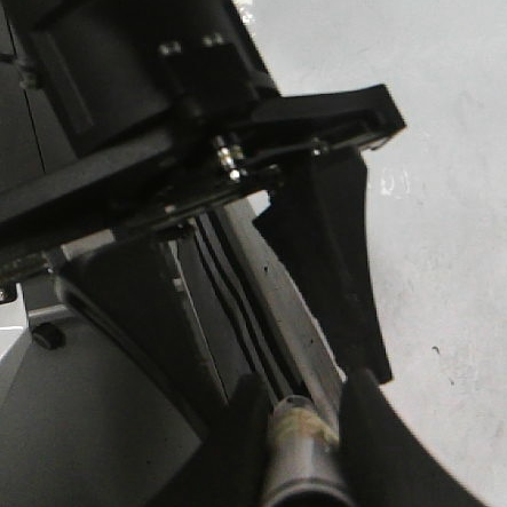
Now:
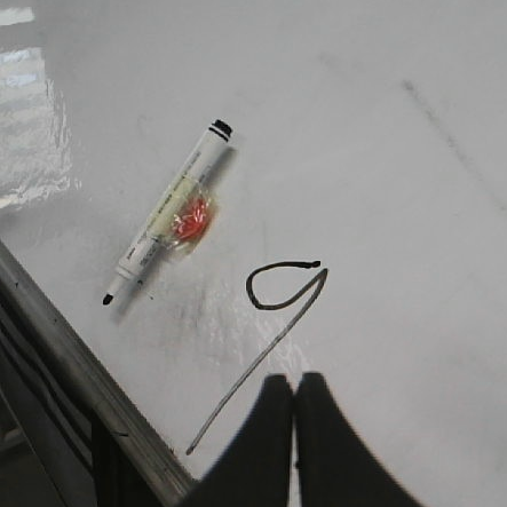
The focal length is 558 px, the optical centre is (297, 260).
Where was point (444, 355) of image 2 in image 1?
out of view
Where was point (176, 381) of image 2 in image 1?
out of view
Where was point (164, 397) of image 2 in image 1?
out of view
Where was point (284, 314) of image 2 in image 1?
out of view
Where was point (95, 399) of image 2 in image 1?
hidden
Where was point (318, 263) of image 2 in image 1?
out of view
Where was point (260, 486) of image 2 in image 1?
on the gripper
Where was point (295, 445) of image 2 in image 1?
on the gripper
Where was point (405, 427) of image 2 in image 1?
out of view
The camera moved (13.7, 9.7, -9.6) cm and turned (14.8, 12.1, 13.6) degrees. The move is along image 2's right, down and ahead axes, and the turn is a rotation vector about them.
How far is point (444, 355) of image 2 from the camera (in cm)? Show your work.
Same point in image 1: out of view, so can't triangulate
Depth: about 26.5 cm
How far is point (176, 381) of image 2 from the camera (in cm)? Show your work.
Same point in image 1: out of view, so can't triangulate
Depth: about 34.0 cm
